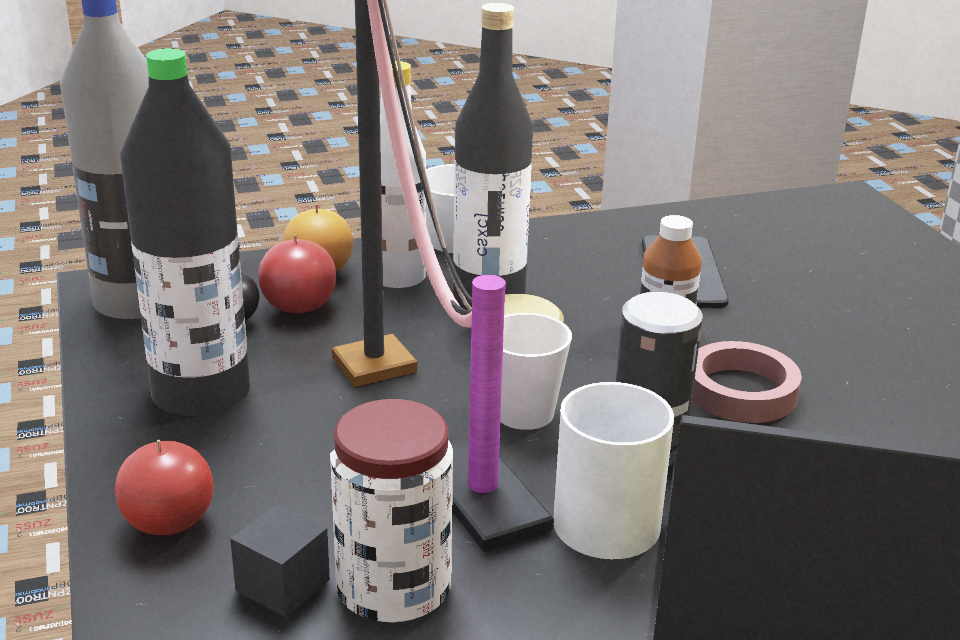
Q1. Given 23 inches, is the mug at [612, 475] nearer the camera than that?
A1. no

Q2. How far off is the spot at [510, 399] from whoever took this picture? Give it in inches.
A2. ~41.5 inches

Q3. Which object has the greater depth, the bottle at [95, 143] or the spot at [530, 222]?
A3. the spot at [530, 222]

